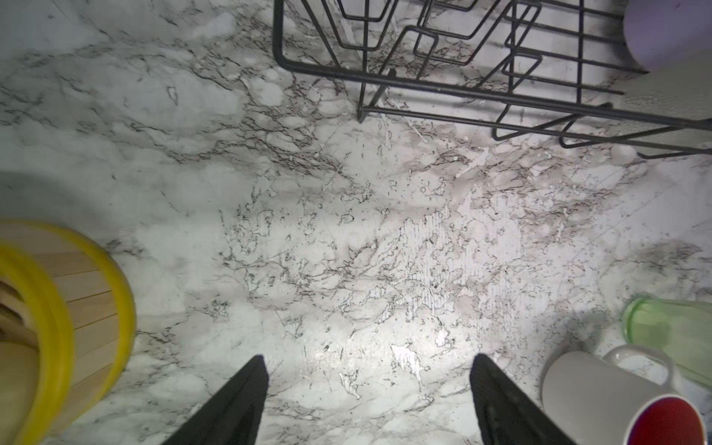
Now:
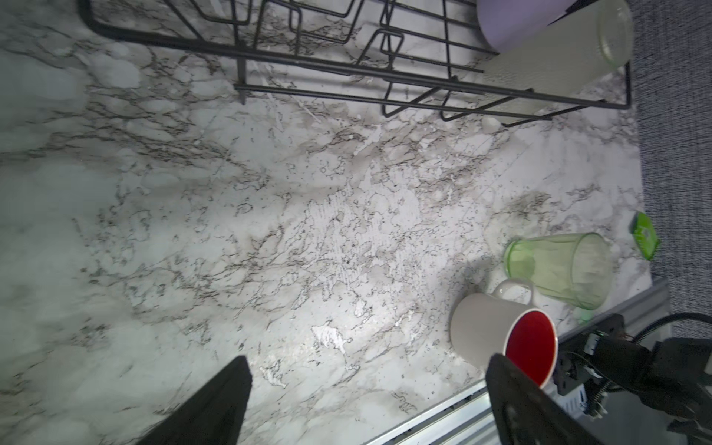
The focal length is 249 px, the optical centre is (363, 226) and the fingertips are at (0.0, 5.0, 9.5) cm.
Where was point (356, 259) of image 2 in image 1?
[444, 285]
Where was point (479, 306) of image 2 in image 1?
[587, 370]
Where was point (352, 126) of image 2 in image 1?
[457, 147]
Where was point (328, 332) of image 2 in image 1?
[407, 354]
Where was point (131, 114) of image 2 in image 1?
[271, 128]
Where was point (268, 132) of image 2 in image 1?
[377, 149]
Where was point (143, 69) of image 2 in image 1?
[285, 90]
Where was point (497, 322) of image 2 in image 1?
[615, 398]
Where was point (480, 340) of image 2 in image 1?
[586, 414]
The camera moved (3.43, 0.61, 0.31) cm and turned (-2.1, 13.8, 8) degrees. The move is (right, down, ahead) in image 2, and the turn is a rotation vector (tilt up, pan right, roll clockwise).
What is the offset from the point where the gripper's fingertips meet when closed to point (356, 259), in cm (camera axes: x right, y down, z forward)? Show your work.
Match in image 1: (444, 285)
Lens distortion: small
With the camera's turn undone = (444, 285) rotated by (2.1, -13.8, -8) degrees = (387, 266)
Shift in x = 387 - 356 = 31 px
Pixels from centre = 387 - 363 = 24 px
Depth = (focal length * move right - pixels from centre * move ahead) / shift = (249 * 3.43 - 24 * 0.31) / 31 = (854.07 - 7.44) / 31 = 846.63 / 31 = 27.3 cm
Right of the camera ≈ -0.8 cm
Down from the camera ≈ 3.3 cm
From the fingertips = (right, down, depth) - fingertips = (-0.8, 3.3, 27.3) - (0.0, 5.0, 9.5) = (-0.8, -1.7, 17.8) cm
Would the fingertips close on that exact spot? no
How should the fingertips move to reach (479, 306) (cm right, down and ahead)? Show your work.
Match in image 1: (587, 370)
Lens distortion: small
With the camera's turn undone = (587, 370) rotated by (2.1, -13.8, -8) degrees = (507, 313)
Shift in x = 507 - 479 = 28 px
Pixels from centre = 507 - 363 = 144 px
Depth = (focal length * move right - pixels from centre * move ahead) / shift = (249 * 3.43 - 144 * 0.31) / 28 = (854.07 - 44.64) / 28 = 809.43 / 28 = 28.9 cm
Right of the camera ≈ 13.5 cm
Down from the camera ≈ 8.7 cm
From the fingertips = (right, down, depth) - fingertips = (13.5, 8.7, 28.9) - (0.0, 5.0, 9.5) = (13.5, 3.7, 19.4) cm
Would the fingertips close on that exact spot? no
